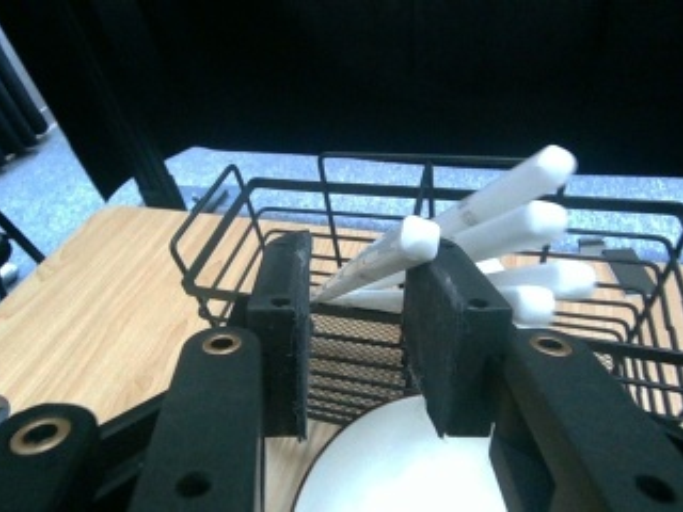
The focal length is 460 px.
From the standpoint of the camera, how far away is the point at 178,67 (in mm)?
1292

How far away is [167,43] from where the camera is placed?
125.5 centimetres

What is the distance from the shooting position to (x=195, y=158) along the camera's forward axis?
5.455ft

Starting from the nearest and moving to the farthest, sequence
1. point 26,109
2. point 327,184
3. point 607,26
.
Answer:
point 327,184
point 607,26
point 26,109

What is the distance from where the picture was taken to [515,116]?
1.071m

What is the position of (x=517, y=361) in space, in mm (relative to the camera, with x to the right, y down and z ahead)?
(26, 16, 71)

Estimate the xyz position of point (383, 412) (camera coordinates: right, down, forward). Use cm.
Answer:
(1.6, 6.0, 17.8)

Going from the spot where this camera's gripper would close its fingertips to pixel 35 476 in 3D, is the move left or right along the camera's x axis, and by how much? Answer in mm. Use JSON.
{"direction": "left", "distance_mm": 37}

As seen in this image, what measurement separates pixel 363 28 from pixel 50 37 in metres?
0.739

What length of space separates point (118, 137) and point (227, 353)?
1.391 metres

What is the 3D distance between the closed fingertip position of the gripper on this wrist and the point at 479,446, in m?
0.105

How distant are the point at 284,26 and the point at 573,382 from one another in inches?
47.53

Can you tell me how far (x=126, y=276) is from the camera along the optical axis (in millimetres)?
407

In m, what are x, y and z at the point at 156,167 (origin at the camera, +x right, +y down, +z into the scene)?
(-0.560, -0.268, 1.368)

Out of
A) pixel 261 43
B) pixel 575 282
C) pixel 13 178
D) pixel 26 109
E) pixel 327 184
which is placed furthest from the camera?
pixel 26 109

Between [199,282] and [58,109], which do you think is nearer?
[199,282]

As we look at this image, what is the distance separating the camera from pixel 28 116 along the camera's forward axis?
1.996 meters

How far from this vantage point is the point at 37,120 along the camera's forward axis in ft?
6.702

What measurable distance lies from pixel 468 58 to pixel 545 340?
1075mm

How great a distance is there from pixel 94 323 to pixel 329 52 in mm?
944

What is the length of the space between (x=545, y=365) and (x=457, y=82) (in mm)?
1098

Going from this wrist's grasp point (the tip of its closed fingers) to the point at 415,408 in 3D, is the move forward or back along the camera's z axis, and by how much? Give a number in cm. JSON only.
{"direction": "forward", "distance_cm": 6.5}

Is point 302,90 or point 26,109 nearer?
point 302,90

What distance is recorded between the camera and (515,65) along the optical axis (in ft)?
3.281

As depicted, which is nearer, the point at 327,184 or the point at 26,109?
the point at 327,184

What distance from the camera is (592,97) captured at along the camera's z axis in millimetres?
994

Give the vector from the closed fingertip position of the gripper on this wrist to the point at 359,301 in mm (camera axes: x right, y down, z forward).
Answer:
(3, 10, 61)
